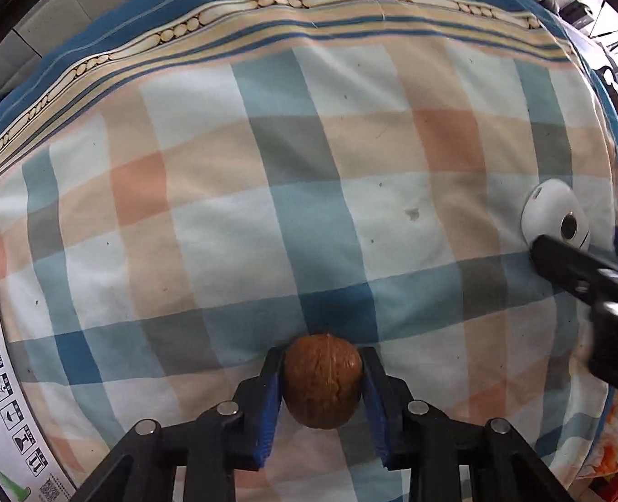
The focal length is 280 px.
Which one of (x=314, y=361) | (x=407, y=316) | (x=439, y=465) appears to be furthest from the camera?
(x=407, y=316)

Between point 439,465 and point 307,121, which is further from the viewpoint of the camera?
point 307,121

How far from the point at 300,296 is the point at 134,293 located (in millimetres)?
75

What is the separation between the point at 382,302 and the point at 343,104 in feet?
0.28

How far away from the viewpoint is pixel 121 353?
0.11 metres

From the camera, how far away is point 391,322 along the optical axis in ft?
0.37

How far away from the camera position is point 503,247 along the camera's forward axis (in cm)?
11.7

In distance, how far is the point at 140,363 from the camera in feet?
0.35

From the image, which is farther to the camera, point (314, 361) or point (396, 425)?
point (314, 361)

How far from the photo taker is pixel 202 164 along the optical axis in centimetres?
10.6

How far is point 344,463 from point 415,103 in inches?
7.15

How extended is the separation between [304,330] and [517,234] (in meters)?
0.12

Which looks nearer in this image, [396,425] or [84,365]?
[396,425]

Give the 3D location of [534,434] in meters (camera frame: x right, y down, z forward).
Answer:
(0.171, 0.132, 0.123)

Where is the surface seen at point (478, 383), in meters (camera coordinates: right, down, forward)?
(0.093, 0.069, 0.118)

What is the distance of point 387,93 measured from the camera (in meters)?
0.11

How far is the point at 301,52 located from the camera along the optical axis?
0.342 feet

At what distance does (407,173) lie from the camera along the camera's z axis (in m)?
0.11

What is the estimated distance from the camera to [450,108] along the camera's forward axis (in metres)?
0.11

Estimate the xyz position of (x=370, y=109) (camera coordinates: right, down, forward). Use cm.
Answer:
(2.6, -6.2, 10.8)

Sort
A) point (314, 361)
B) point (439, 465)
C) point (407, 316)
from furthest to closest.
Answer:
point (407, 316) → point (314, 361) → point (439, 465)

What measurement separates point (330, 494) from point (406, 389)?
0.10m

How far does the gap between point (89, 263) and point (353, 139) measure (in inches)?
5.27
